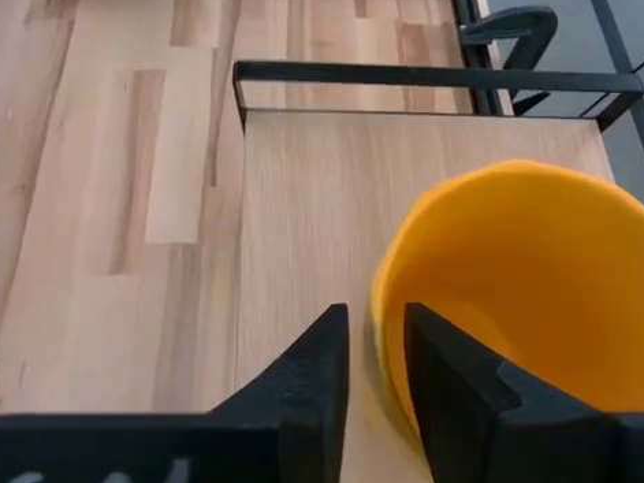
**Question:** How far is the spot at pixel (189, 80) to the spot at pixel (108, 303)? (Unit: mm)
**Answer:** 219mm

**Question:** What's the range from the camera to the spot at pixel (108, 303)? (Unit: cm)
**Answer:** 34.1cm

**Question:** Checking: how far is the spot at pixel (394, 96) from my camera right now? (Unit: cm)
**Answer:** 42.9cm

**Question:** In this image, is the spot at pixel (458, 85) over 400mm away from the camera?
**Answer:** no

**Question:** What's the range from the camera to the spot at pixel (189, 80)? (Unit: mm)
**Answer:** 425mm

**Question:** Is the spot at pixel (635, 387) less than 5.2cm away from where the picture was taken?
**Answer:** no

